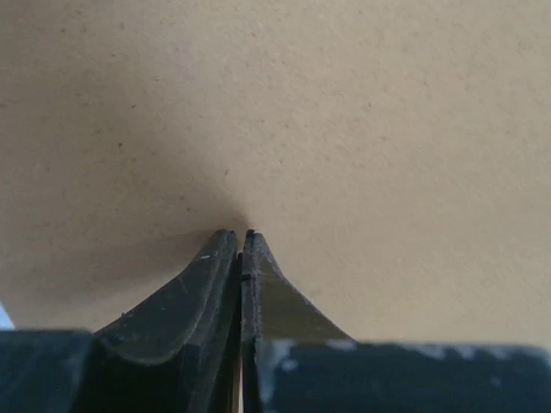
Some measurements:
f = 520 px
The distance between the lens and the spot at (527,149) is 19.0 cm.
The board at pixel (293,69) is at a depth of 13.0 cm.
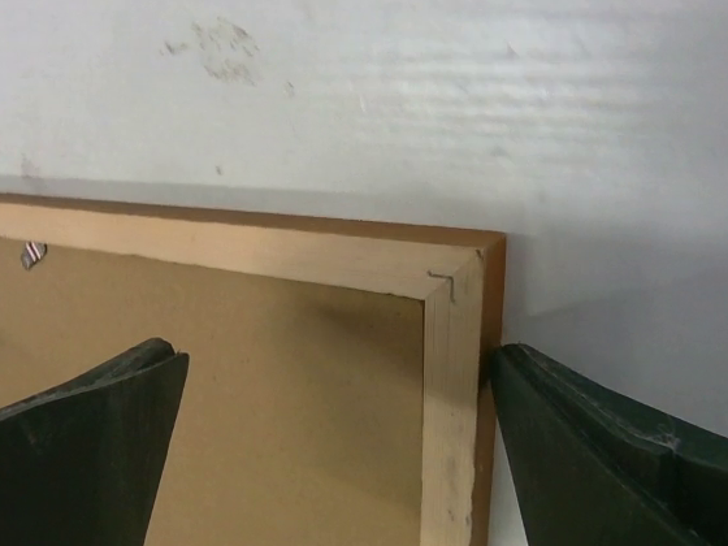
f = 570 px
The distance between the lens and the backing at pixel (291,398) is 19.0 cm.
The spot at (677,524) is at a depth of 6.8 cm.
